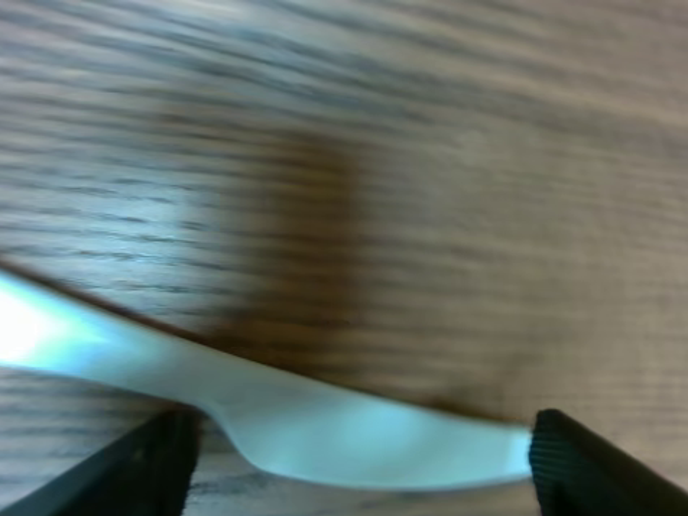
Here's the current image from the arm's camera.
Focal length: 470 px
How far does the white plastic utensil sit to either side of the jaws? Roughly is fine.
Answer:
Left 6 mm.
